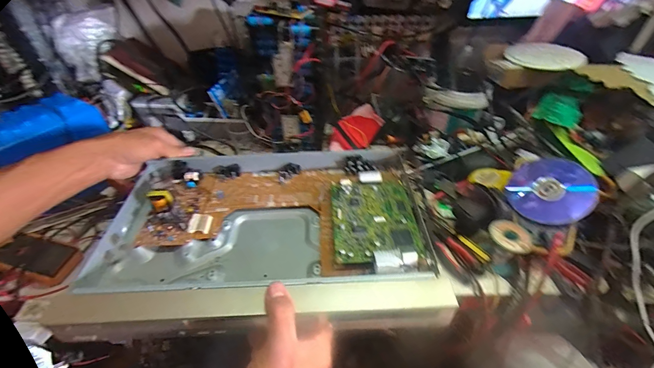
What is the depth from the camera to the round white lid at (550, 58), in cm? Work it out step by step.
Edge pixels: (503, 54), (587, 59)
Physical size across the view ≈ 18.3 cm
Size in the image = √((587 − 503)² + (59 − 54)²) = 84 px
Focal length ≈ 310 px
Distance = focal length × physical size ÷ size in the image = 310 × 18.3 ÷ 84 = 67.5 cm
